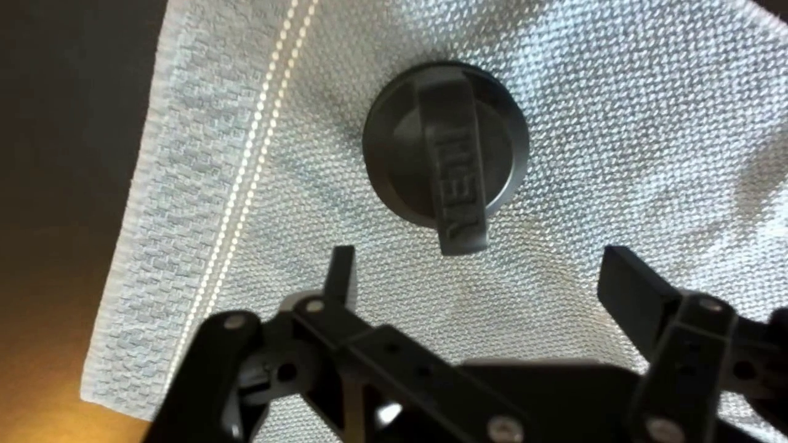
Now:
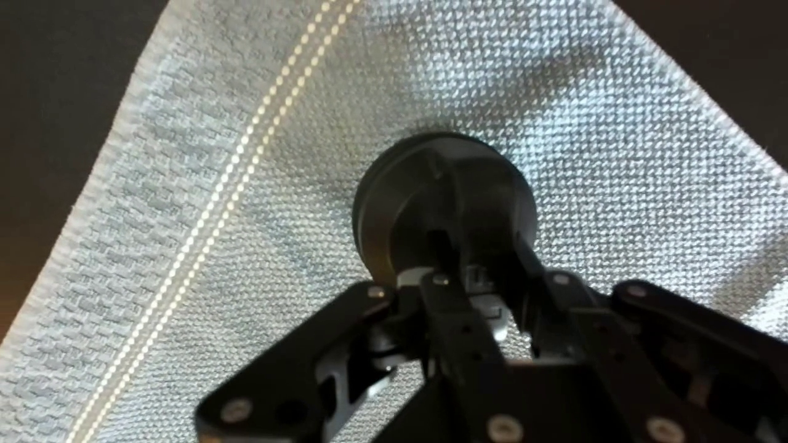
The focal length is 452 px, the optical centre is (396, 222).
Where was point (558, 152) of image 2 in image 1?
[557, 57]
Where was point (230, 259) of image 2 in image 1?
[270, 207]
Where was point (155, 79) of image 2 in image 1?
[176, 54]
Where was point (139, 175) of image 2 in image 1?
[180, 143]
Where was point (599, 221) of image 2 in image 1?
[609, 119]
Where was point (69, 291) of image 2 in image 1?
[143, 254]
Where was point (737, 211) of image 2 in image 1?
[754, 87]
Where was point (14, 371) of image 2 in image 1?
[115, 328]
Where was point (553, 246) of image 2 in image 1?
[565, 151]
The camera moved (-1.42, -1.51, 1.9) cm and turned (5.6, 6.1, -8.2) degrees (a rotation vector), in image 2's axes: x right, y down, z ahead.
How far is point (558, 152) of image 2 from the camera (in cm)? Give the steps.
In image 1: (557, 57)
Lens distortion: small
Without the rotation = (557, 57) rotated by (-5.6, -6.1, 8.2) degrees = (518, 129)
Shift in x = 518 - 558 = -40 px
Pixels from centre = 518 - 396 = 122 px
Depth = (focal length * move right - pixels from centre * move ahead) / shift = (452 * (-1.42) - 122 * 1.9) / (-40) = (-641.84 - 231.8) / (-40) = -873.64 / (-40) = 21.8 cm
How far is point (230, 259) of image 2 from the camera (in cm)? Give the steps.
In image 1: (270, 207)
Lens distortion: small
Without the rotation = (270, 207) rotated by (-5.6, -6.1, 8.2) degrees = (217, 229)
Shift in y = 229 - 259 = -30 px
Pixels from centre = 229 - 222 = 7 px
Depth = (focal length * move down - pixels from centre * move ahead) / shift = (452 * (-1.51) - 7 * 1.9) / (-30) = (-682.52 - 13.3) / (-30) = -695.82 / (-30) = 23.2 cm
